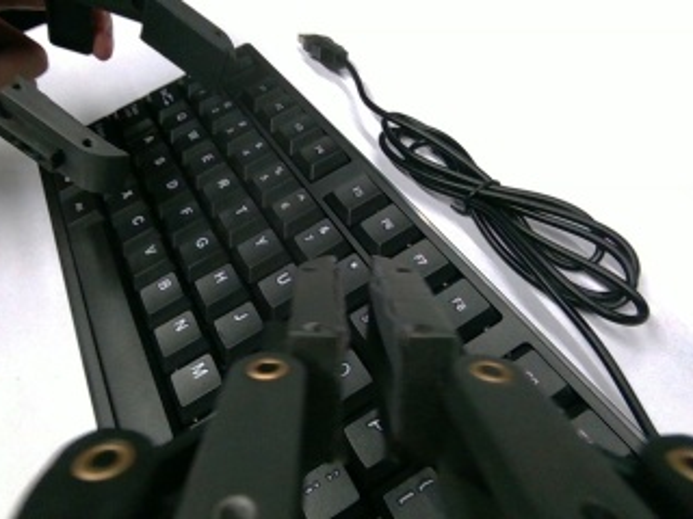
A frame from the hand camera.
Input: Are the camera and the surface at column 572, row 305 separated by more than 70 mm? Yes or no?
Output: yes
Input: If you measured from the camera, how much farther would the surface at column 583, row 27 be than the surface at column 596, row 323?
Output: about 93 mm
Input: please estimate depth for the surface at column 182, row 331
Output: about 153 mm
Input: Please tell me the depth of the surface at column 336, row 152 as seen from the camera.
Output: about 190 mm
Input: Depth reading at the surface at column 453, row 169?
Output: about 200 mm
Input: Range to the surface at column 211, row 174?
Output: about 195 mm
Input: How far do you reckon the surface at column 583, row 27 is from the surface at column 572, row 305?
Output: about 172 mm
